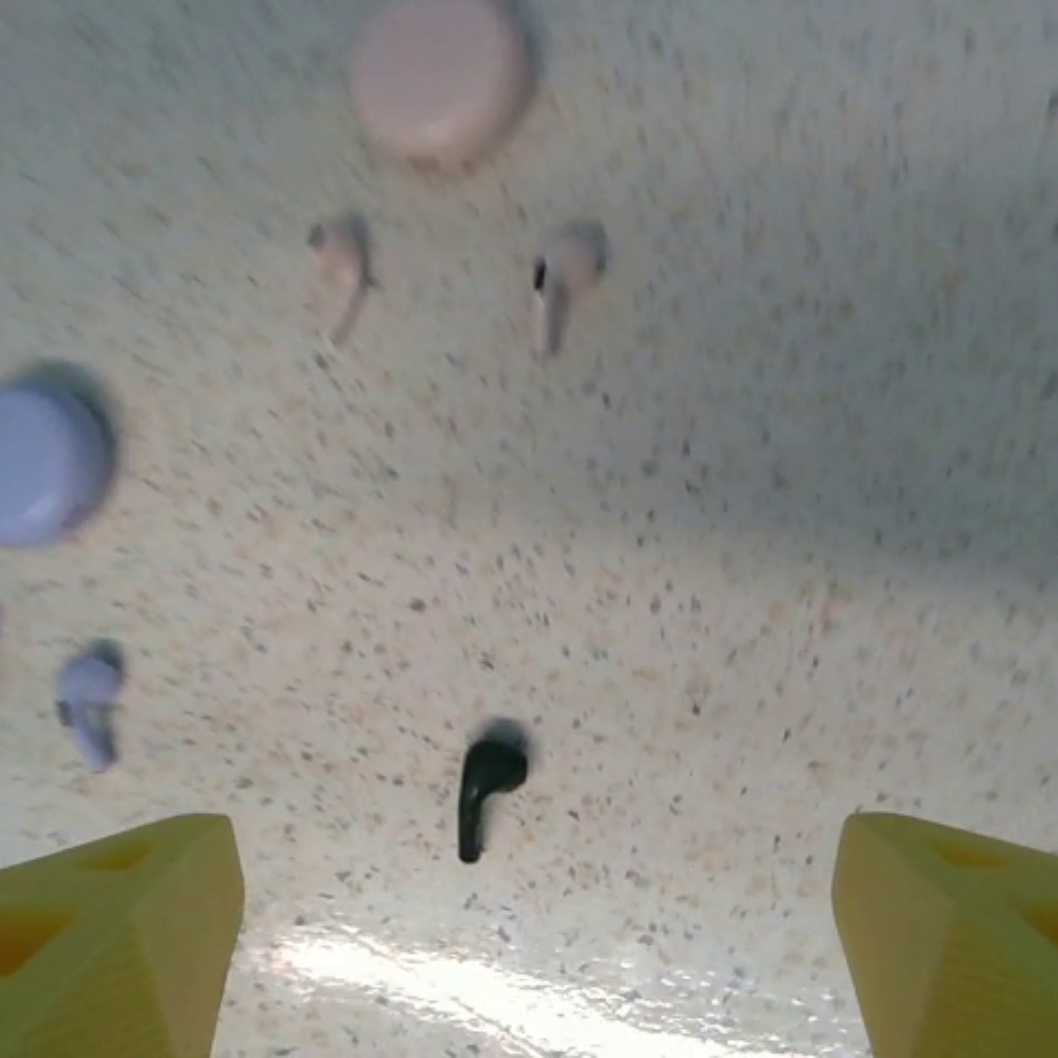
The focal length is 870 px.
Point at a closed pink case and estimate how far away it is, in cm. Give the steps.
Position in the image: (444, 76)
Endpoints: (349, 84), (532, 84)
Span in pixels = 532 - 349 = 183 px
Real span ~ 4.9 cm
Depth = focal length * real span / span in pixels = 870 * 4.9 / 183 = 23.3 cm
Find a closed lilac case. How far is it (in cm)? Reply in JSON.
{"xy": [27, 461], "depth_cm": 24.1}
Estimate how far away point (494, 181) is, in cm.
23.5
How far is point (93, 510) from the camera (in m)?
0.25
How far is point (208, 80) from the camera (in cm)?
25.9
